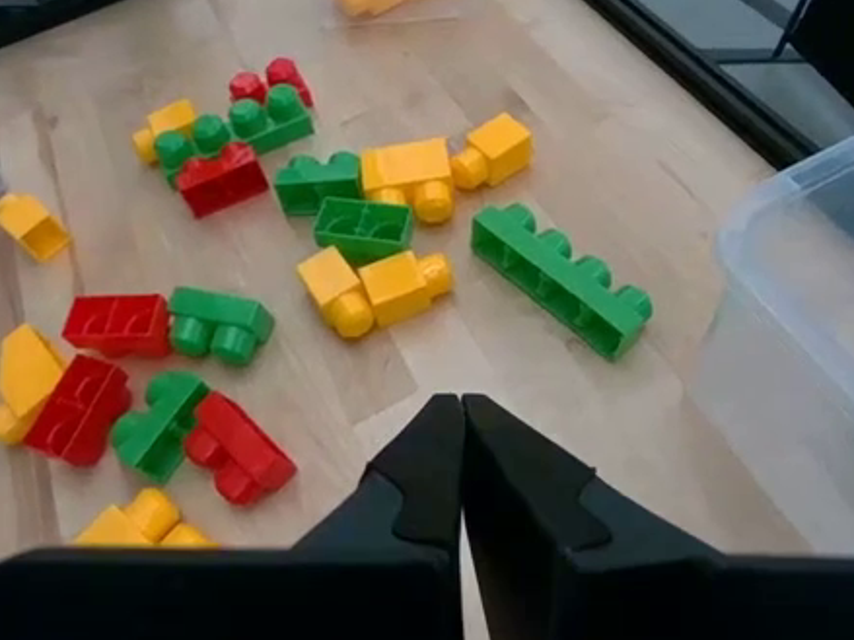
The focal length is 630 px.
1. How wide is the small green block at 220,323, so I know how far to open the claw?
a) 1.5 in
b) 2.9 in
a
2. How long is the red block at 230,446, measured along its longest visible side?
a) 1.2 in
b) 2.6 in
b
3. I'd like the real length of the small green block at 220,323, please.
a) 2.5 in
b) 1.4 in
a
